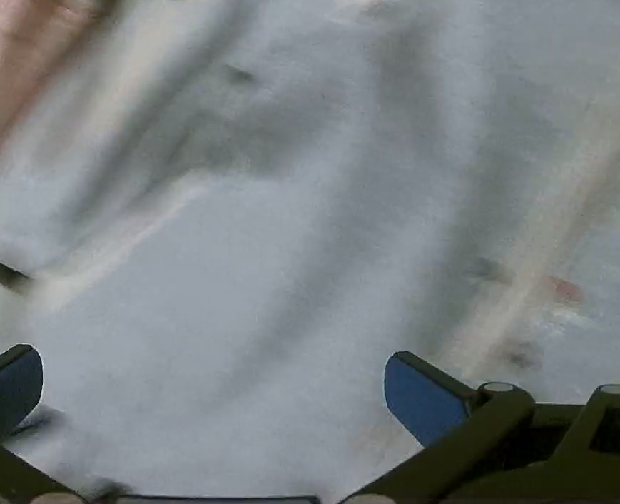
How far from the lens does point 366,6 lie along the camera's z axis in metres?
0.261

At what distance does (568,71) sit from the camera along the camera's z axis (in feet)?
0.596

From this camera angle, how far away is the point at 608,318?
142 mm

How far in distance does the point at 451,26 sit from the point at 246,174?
14.1 cm

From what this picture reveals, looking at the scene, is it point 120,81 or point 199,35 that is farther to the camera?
point 120,81

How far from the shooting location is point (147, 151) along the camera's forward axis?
0.428 metres

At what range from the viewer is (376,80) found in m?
0.248

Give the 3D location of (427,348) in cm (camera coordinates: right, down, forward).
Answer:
(4.2, 3.4, 18.3)

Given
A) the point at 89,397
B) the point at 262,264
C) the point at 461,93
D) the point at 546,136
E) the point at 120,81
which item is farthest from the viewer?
the point at 120,81

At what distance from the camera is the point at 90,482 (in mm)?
287

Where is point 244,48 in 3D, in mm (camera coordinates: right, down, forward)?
(-49, -161, 399)

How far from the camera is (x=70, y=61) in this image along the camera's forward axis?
1.071 m

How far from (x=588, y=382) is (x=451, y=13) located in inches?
6.96

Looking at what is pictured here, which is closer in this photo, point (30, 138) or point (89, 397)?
point (89, 397)

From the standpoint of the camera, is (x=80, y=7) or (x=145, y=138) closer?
(x=145, y=138)

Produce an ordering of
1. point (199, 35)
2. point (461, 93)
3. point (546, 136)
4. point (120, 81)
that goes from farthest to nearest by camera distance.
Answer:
point (120, 81), point (199, 35), point (461, 93), point (546, 136)

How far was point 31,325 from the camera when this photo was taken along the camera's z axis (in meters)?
0.482

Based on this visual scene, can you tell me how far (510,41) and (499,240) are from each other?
0.297 ft

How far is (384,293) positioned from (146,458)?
0.159 m

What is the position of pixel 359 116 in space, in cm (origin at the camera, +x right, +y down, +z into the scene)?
(2.6, -6.6, 25.4)

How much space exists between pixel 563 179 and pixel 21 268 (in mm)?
550

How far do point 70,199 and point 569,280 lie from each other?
17.30 inches

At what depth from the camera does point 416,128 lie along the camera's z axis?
228 millimetres
